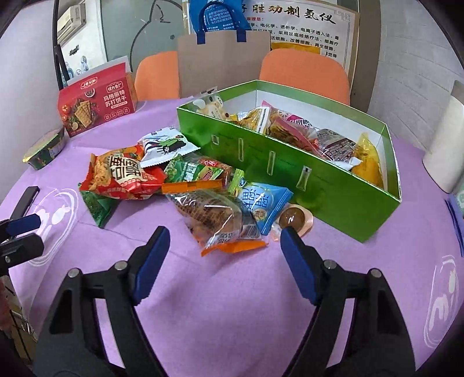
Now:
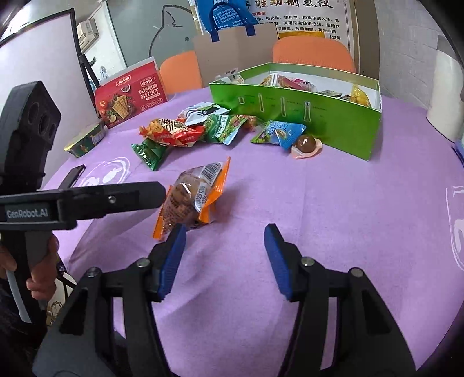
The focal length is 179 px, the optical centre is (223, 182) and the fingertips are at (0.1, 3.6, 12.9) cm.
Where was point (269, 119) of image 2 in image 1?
[247, 170]
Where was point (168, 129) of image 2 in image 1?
[118, 175]
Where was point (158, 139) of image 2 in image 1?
[105, 193]
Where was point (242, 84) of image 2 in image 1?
[218, 119]
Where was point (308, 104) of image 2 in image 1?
[308, 171]
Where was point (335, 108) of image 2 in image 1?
[343, 183]
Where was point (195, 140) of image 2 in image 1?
[151, 192]
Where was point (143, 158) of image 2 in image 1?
[88, 207]
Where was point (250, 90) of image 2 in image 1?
[228, 129]
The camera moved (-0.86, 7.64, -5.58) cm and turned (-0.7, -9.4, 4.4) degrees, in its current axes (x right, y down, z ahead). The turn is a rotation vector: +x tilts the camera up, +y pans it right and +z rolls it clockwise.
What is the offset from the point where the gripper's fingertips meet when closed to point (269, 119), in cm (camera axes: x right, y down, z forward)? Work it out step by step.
In image 1: (247, 170)
Lens distortion: too large to triangulate
Depth ≈ 25.0 cm
Right of the camera ≈ 6.8 cm
Down from the camera ≈ -9.4 cm
Offset = (right, down, depth) - fingertips = (6.8, -9.4, 25.0) - (0.1, 3.6, 12.9) = (6.7, -13.0, 12.1) cm
Between the fingers? no
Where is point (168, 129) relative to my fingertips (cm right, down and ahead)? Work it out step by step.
In image 1: (118, 175)
Lens distortion: too large to triangulate
Depth ≈ 24.6 cm
Right of the camera ≈ -8.2 cm
Down from the camera ≈ -7.8 cm
Offset = (right, down, depth) - fingertips = (-8.2, -7.8, 24.6) - (0.1, 3.6, 12.9) = (-8.3, -11.4, 11.7) cm
Between the fingers? no
